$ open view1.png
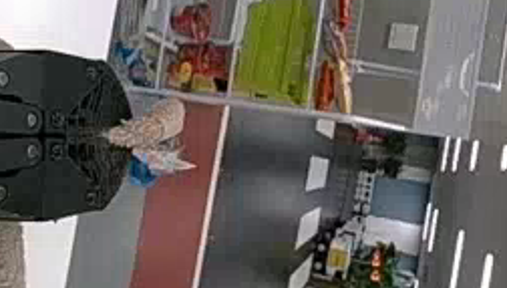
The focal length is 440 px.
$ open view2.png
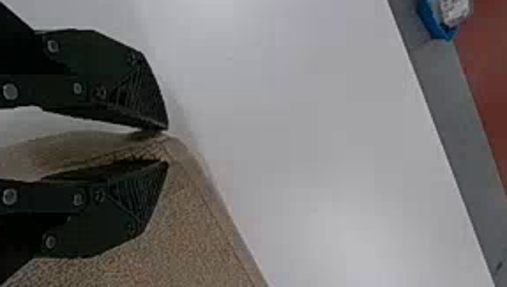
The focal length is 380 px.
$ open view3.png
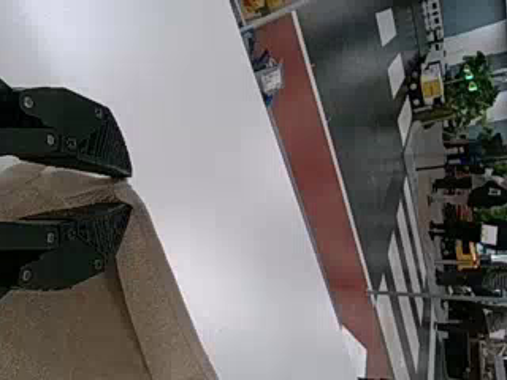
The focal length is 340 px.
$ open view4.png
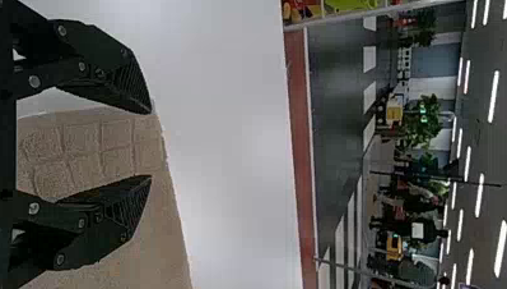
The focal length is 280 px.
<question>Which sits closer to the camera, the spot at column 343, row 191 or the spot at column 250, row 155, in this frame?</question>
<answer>spot at column 250, row 155</answer>
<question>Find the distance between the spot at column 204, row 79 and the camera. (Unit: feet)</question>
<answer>1.3</answer>
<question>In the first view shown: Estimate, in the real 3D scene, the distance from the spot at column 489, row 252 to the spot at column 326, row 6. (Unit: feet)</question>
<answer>18.4</answer>
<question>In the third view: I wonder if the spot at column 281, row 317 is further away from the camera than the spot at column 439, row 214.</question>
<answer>No</answer>
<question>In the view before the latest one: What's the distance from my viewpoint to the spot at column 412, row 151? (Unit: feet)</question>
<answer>22.0</answer>
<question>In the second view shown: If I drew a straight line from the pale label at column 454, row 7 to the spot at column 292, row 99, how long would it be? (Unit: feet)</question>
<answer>5.6</answer>
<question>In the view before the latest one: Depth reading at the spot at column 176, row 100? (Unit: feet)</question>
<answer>1.3</answer>
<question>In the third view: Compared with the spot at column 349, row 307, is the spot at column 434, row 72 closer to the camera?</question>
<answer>No</answer>
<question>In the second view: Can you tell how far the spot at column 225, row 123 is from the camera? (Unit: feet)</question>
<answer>0.8</answer>
